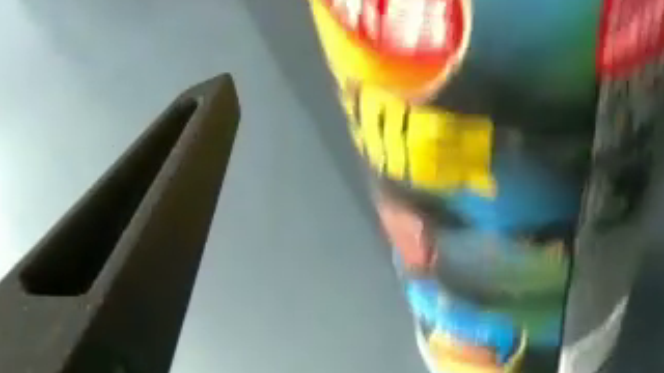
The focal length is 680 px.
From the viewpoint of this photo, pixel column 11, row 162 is thirty-two centimetres away.
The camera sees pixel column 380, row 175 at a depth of thirteen centimetres.
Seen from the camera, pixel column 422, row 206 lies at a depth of thirteen centimetres.
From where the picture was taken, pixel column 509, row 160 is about eleven centimetres away.
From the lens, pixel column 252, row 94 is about thirty-one centimetres away.
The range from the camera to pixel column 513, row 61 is nine centimetres.
